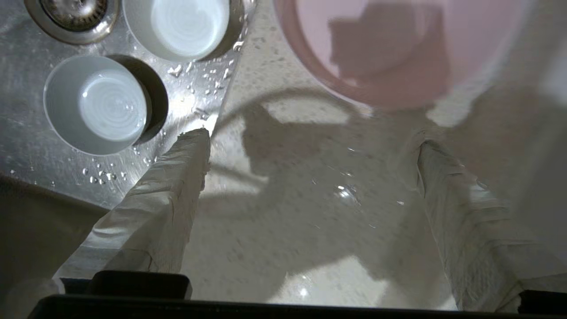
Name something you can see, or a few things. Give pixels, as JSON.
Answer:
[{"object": "speckled counter", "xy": [288, 212]}, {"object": "pink bowl", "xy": [390, 48]}]

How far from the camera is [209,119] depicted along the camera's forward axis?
39.7 centimetres
